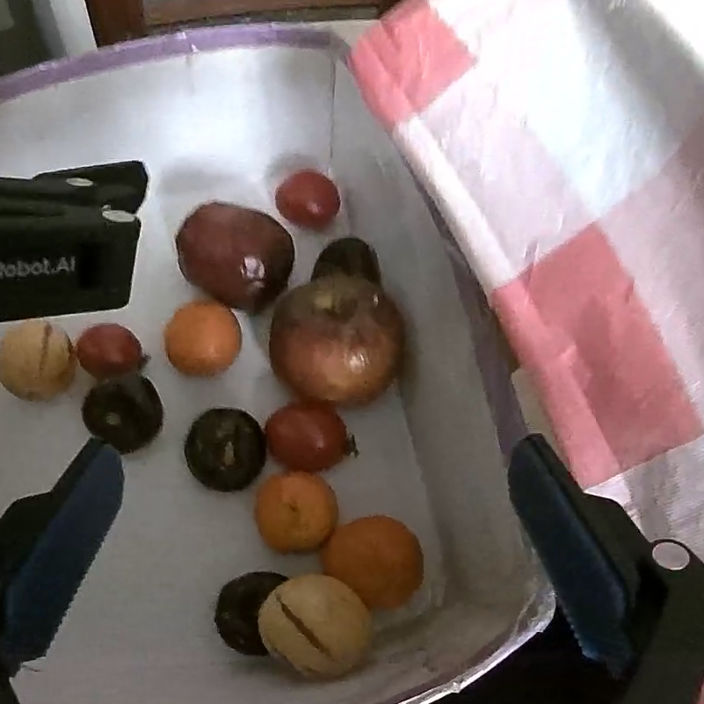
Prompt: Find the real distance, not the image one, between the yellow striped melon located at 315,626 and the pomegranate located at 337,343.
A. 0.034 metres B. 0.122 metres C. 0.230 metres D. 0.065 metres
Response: B

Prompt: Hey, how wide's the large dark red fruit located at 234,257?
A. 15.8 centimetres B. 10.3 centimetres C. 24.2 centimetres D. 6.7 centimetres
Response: D

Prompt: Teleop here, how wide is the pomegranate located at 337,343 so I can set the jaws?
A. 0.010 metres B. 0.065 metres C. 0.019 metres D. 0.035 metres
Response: B

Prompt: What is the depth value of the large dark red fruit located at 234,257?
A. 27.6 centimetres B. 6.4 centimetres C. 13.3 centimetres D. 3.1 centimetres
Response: A

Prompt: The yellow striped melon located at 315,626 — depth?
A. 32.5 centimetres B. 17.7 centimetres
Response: B

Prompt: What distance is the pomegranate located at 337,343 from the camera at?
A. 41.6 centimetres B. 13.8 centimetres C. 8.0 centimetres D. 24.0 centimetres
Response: D

